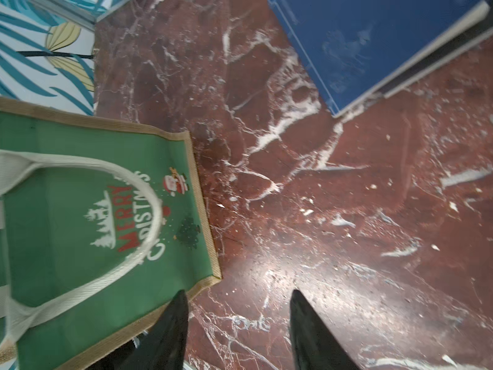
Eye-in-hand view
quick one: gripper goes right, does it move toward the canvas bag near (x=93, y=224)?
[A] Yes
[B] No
[B] No
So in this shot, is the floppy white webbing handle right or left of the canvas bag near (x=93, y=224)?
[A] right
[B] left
[B] left
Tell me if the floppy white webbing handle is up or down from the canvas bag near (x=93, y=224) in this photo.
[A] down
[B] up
[B] up
